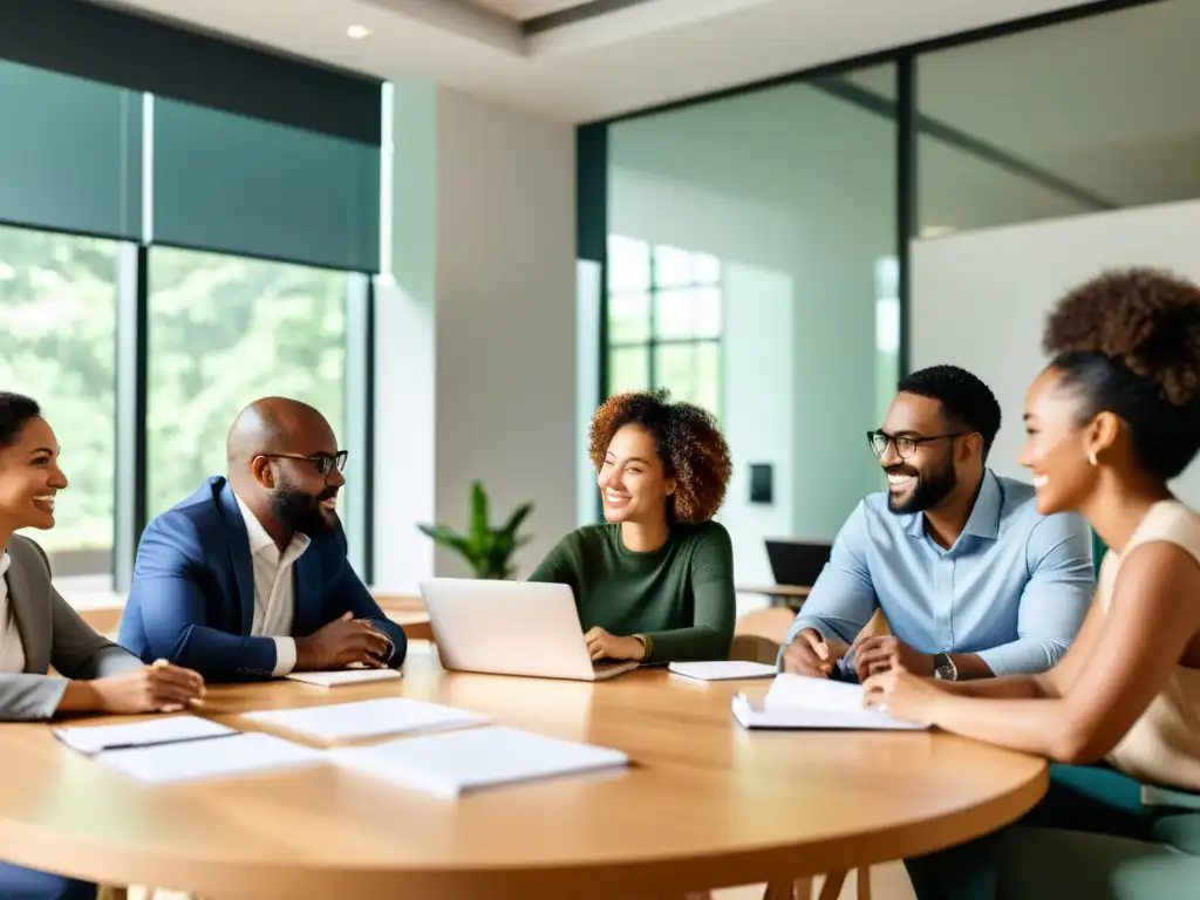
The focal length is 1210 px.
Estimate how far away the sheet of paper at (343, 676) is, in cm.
235.5
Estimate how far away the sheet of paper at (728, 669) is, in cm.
244.3
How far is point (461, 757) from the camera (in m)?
1.589
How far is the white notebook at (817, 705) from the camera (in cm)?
195.6
